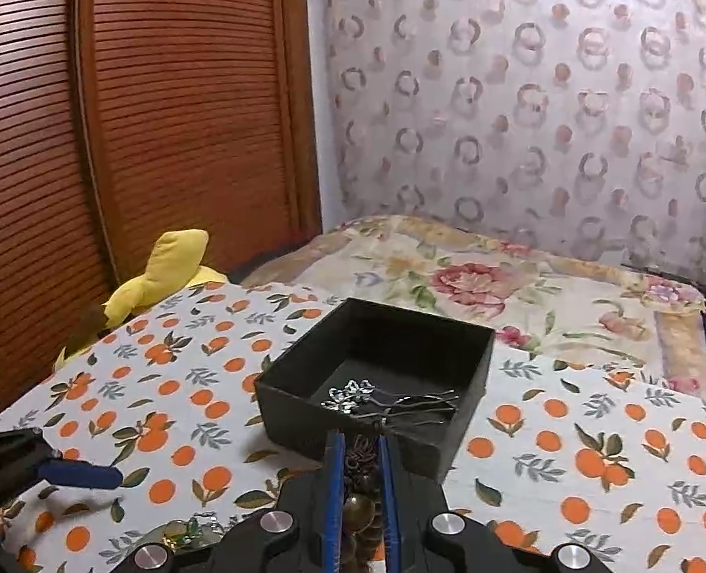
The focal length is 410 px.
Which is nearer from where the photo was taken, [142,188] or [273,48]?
[142,188]

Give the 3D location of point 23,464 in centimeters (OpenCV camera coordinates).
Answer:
(-20.4, 9.8, 16.8)

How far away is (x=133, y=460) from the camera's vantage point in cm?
25.6

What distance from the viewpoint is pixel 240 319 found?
0.445 m

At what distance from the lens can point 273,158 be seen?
1296mm

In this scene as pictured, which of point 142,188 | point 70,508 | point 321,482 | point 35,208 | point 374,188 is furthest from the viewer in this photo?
point 374,188

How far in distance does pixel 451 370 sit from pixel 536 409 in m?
0.076

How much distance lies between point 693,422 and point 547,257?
109.6 cm

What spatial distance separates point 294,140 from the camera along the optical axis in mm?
1352

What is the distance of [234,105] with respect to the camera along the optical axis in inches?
42.98

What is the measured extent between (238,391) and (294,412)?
108 millimetres

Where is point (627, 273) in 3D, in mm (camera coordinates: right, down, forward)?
(925, -76, 1149)

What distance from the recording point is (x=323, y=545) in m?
0.068

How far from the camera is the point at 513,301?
40.33 inches

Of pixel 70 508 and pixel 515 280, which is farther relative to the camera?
pixel 515 280

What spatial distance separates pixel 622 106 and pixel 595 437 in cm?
191.1

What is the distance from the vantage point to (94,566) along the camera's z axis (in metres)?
0.170

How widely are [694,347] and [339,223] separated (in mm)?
2071

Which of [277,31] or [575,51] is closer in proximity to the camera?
[277,31]

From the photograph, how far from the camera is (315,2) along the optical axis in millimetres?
1942

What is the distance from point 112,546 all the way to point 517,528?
257 mm

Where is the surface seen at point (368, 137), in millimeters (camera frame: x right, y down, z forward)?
(83, -852, 2202)

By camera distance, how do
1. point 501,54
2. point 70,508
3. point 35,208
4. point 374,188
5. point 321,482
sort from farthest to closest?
point 374,188, point 501,54, point 35,208, point 70,508, point 321,482
